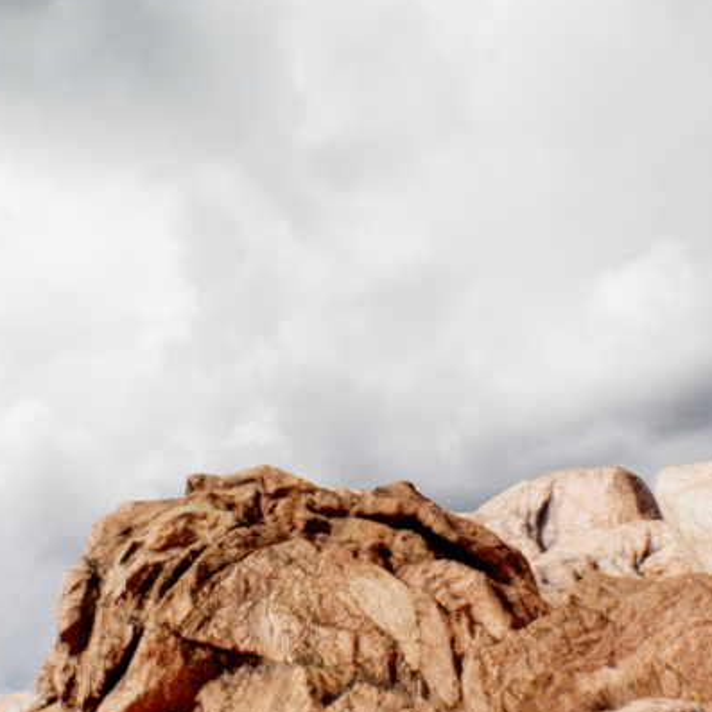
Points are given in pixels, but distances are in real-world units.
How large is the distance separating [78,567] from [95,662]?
5234 millimetres

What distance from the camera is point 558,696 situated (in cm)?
2296

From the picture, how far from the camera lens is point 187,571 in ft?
92.6

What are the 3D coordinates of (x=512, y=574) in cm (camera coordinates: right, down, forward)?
(1044, 1520, 3901)

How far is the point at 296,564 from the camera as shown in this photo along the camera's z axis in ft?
97.1

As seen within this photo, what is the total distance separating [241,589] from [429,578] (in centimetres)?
1107

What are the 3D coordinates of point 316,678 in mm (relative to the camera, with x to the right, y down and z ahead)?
(-1766, 14074, 23944)

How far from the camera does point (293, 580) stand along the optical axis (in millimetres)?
28509

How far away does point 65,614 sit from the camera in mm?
27544

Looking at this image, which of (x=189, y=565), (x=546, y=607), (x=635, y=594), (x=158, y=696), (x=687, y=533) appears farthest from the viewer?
(x=546, y=607)

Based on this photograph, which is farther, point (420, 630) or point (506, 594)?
point (506, 594)

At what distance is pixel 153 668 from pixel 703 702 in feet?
70.1

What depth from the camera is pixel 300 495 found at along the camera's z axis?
37.2m

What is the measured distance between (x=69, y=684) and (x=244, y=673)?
9.51 meters

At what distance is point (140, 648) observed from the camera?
24965 millimetres

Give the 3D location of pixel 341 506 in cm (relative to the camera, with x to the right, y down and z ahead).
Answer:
(-108, 1029, 3750)

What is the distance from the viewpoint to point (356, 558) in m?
31.2

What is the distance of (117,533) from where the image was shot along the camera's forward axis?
3258 centimetres

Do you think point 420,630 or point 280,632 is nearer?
point 280,632

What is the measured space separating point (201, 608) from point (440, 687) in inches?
458

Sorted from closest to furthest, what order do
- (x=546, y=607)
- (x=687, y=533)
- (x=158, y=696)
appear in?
(x=158, y=696) → (x=687, y=533) → (x=546, y=607)

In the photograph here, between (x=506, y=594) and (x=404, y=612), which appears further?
(x=506, y=594)

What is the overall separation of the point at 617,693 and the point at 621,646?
196 cm
